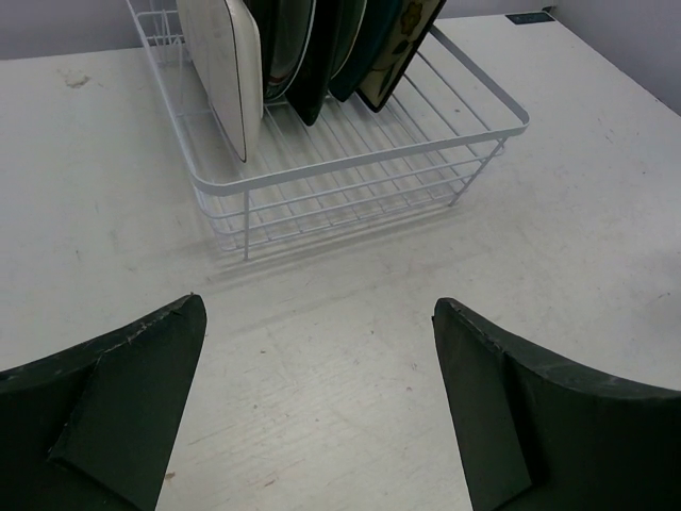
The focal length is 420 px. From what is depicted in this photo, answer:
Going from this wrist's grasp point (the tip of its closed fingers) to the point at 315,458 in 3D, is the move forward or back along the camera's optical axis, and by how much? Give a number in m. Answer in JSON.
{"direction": "forward", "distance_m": 0.150}

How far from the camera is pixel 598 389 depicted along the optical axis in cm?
6.7

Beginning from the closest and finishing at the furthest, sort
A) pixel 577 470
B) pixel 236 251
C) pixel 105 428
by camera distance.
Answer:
pixel 577 470
pixel 105 428
pixel 236 251

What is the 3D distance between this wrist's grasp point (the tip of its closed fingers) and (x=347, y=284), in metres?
0.236

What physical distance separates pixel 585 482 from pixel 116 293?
35.2cm

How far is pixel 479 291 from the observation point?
40.7 centimetres

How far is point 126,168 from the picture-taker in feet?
1.352

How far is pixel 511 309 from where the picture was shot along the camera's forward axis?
1.316 ft

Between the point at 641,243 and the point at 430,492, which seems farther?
the point at 641,243

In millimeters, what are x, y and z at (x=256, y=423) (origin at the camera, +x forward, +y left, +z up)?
(305, 55, -120)

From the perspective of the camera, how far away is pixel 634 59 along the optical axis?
741 millimetres

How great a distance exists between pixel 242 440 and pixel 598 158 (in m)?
0.571

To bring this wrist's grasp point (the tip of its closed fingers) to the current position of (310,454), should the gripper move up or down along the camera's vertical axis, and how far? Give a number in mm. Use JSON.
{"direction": "down", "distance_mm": 123}

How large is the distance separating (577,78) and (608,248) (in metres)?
0.364

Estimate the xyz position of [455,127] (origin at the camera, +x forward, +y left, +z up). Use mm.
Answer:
(546, -162, 174)

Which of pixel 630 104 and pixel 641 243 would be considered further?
pixel 630 104

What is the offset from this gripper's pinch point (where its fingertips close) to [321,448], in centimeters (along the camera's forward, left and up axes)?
(15.4, 0.2, -12.1)

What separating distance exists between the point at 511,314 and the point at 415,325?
100 millimetres

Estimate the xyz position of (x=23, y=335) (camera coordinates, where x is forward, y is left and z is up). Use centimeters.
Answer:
(31.0, 23.1, -5.7)

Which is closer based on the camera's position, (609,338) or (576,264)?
(609,338)

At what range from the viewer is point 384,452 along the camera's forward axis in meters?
0.309

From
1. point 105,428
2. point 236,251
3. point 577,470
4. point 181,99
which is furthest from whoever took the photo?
point 181,99

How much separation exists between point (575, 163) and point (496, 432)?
564 millimetres

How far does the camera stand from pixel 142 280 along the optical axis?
13.81 inches

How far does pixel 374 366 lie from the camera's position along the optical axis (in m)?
0.345

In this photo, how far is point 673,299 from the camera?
0.444 meters

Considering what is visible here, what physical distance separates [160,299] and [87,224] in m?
0.103
